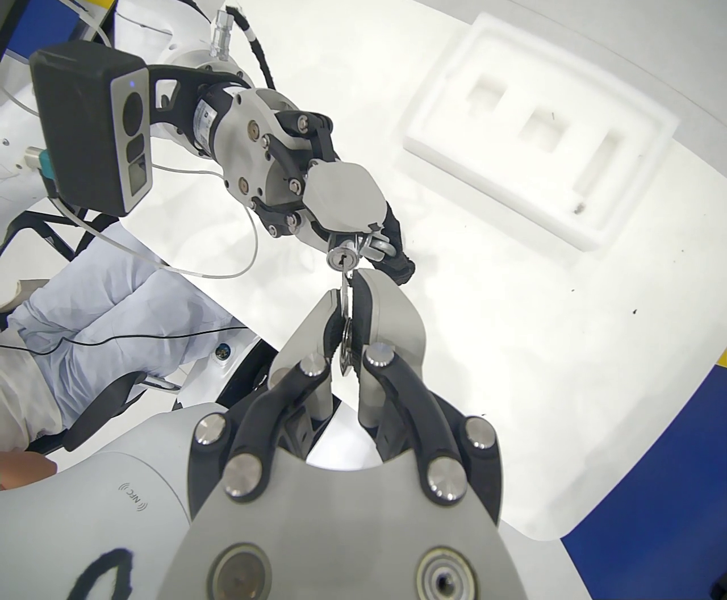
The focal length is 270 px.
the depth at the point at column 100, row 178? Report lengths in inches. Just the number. 4.6
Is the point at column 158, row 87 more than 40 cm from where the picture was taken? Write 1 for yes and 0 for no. 0
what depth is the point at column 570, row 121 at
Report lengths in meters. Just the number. 0.333
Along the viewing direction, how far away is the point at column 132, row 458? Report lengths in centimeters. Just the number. 31.9
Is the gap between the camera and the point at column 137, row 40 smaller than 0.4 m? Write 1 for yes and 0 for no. 1
